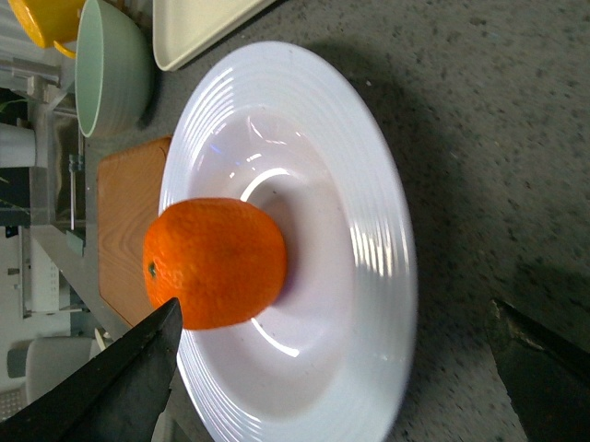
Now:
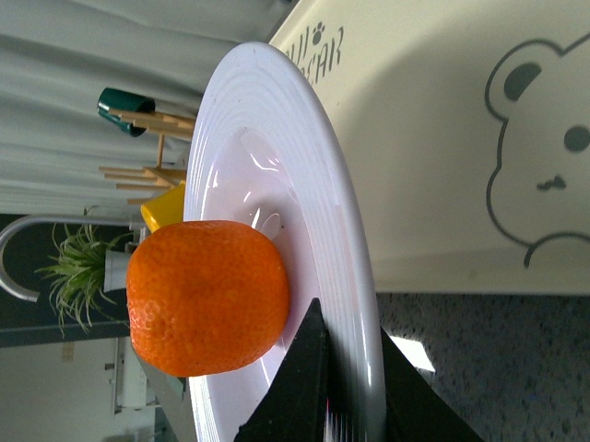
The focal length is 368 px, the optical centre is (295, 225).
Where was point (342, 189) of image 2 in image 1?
moved
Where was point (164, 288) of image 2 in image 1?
moved
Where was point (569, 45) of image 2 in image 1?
out of view
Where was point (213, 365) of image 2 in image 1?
moved
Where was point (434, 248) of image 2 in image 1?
out of view
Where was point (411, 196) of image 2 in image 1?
out of view
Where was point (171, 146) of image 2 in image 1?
out of view
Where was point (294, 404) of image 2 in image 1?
on the gripper
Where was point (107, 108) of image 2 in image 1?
out of view
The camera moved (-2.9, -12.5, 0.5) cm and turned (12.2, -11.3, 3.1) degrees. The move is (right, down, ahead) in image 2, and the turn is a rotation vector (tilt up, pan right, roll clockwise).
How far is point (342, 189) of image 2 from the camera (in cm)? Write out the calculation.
Match in image 1: it moved, so can't triangulate
Depth ~ 7.2 cm
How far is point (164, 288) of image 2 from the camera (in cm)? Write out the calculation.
Match in image 1: it moved, so can't triangulate
Depth ~ 13.5 cm
